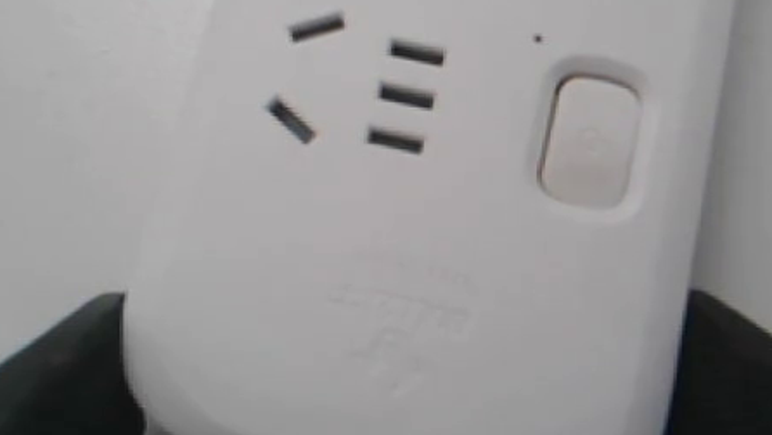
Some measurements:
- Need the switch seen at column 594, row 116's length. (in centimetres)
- 1.8 cm
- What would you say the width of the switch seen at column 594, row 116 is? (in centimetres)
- 1.1 cm
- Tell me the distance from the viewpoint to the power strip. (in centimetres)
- 10.7 cm
